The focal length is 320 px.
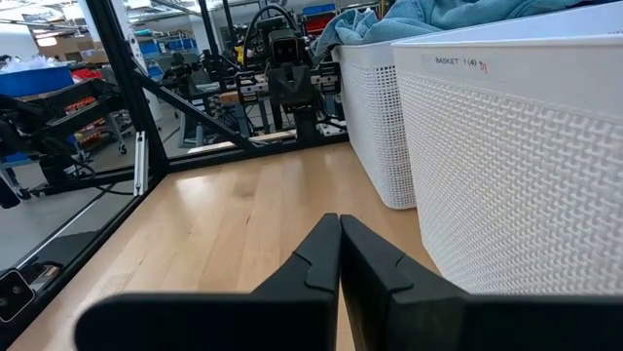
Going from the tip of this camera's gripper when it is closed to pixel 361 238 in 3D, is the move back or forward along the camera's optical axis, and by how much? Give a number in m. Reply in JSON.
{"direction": "back", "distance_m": 0.027}

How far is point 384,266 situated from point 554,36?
0.35 metres

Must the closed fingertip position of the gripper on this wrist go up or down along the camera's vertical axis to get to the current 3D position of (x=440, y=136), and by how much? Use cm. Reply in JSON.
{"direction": "up", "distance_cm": 4.8}

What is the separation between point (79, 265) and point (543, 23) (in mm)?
637

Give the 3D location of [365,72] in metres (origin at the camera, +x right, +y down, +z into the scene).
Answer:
(0.064, -0.121, 0.367)

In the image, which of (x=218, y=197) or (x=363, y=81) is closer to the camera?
(x=363, y=81)

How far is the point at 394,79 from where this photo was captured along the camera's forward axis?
35.4 cm

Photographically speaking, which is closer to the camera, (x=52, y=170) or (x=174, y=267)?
(x=174, y=267)

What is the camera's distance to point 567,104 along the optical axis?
11.2 centimetres

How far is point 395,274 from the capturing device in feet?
0.21

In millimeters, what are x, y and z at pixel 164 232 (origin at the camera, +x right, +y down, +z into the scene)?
(-229, 88, 493)

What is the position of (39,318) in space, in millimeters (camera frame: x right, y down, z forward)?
(-313, 164, 360)

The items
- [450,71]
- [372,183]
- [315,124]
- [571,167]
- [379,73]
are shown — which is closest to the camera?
[571,167]

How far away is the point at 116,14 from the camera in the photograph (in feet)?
2.09

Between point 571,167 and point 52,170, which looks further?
point 52,170

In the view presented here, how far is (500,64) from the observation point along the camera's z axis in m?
0.14

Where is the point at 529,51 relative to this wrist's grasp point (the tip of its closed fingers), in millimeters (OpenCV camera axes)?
(75, -67, 12)

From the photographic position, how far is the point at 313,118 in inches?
28.55

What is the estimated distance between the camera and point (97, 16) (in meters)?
0.62

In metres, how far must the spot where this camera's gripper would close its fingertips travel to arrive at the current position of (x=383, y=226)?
0.31

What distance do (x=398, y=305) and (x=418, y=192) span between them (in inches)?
11.22

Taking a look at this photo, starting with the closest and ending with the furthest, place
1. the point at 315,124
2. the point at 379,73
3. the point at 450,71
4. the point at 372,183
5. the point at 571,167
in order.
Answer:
the point at 571,167, the point at 450,71, the point at 379,73, the point at 372,183, the point at 315,124

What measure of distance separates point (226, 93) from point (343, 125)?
161.3cm

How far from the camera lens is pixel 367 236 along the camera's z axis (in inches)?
3.27

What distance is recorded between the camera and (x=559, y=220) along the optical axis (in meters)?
0.13

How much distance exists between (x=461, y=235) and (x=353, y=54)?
0.27m

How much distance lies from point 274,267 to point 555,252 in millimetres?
281
